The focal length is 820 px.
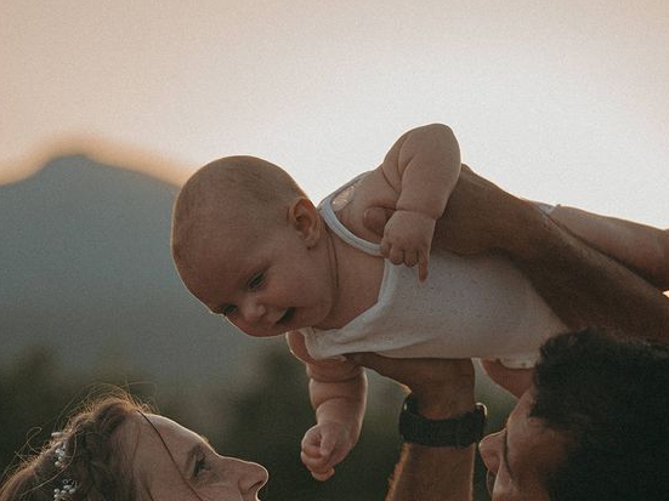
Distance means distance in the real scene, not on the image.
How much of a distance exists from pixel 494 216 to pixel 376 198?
47 centimetres

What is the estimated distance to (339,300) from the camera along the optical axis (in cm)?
295

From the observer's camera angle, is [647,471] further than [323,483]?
No

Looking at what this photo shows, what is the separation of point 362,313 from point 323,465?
604 millimetres

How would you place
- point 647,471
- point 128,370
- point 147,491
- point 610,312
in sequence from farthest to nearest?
point 128,370 → point 610,312 → point 147,491 → point 647,471

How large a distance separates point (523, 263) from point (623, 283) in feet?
1.51

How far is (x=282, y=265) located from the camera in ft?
9.11

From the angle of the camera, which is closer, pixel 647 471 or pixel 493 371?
pixel 647 471

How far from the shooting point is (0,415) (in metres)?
9.96

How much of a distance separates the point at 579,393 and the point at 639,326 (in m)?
1.49

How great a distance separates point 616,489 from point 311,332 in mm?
1482

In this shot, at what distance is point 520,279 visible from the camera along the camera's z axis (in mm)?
3164

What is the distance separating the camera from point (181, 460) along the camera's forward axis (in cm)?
281

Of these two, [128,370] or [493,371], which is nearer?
[493,371]

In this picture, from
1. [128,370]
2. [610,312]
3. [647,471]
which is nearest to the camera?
[647,471]

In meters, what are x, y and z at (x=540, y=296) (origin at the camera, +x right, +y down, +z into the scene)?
(0.81, 0.18, 3.19)

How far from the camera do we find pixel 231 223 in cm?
276

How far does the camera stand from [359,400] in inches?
133

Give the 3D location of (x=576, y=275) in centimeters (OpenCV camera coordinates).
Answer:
(95, 10, 319)

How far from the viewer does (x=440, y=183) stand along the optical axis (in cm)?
279

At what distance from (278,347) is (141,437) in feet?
28.1

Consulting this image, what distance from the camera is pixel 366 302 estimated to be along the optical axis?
2942 millimetres

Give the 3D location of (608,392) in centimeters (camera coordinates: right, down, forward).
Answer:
(66, 34, 197)
